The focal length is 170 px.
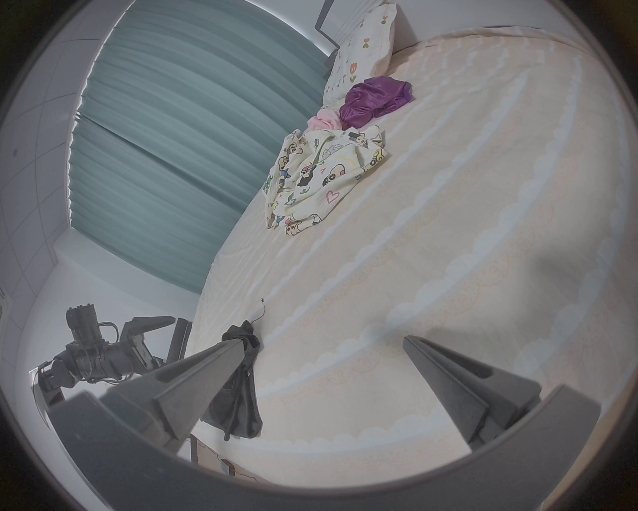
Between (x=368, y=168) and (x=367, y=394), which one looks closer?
(x=367, y=394)

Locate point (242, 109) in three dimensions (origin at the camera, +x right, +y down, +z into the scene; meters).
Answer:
(-0.620, -1.195, 1.071)

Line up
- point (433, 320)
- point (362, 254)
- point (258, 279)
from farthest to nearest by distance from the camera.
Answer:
point (258, 279) > point (362, 254) > point (433, 320)

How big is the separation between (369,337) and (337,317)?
0.142 ft

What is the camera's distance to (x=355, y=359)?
0.437ft

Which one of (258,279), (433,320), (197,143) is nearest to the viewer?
(433,320)

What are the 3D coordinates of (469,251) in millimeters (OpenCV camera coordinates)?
(109, -3, 100)

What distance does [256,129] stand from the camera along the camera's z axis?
121.2cm

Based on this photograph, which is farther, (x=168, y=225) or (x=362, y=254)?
(x=168, y=225)

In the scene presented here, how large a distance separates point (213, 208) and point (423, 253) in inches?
76.62

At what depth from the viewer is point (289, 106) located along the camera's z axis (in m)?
1.142

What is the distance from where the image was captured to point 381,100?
26.5 centimetres

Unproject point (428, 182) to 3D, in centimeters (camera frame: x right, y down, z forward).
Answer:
(11.3, -7.5, 15.1)

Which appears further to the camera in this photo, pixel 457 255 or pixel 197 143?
pixel 197 143

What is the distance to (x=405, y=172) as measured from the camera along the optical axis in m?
0.181

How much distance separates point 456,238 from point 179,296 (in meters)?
3.036

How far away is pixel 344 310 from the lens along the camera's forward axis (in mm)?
167

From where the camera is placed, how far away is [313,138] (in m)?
0.346

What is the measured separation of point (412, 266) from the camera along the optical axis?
13.3cm

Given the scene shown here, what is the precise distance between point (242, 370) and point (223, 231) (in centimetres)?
188.8

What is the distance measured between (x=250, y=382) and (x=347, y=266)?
24.5 cm

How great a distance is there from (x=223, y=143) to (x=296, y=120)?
66.7 centimetres

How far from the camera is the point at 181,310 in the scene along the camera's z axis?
203.6 centimetres
